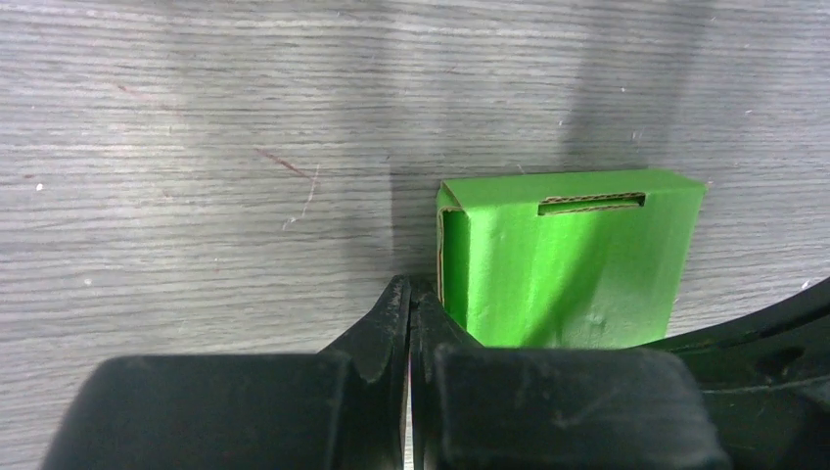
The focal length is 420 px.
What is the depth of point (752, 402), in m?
0.085
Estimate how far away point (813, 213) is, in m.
0.178
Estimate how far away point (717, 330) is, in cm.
10.8
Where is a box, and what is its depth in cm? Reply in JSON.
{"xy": [563, 244], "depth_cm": 12.7}
